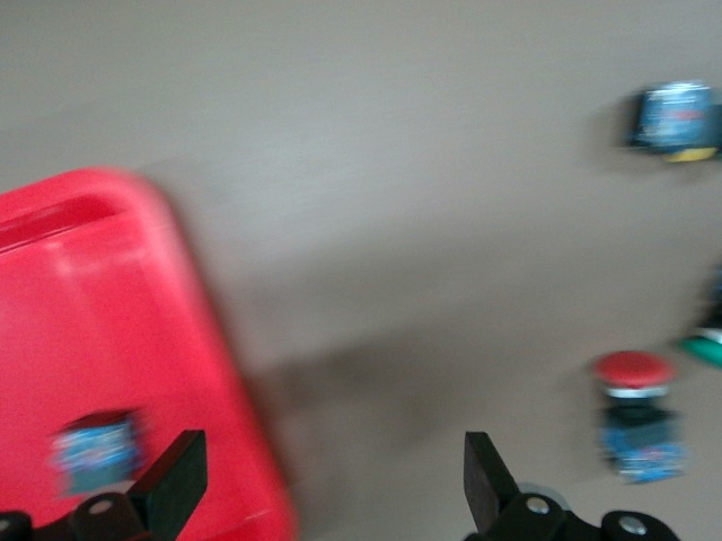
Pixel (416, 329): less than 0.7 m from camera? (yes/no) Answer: Yes
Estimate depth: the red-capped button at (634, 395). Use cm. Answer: Estimated at 27.6 cm.
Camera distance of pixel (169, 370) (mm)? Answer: Approximately 274 mm.
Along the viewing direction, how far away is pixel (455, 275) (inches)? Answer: 11.0 in from the camera.
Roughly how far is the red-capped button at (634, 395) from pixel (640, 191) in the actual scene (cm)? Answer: Best guess: 13.2 cm.
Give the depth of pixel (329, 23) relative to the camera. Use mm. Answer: Close to 257 mm.
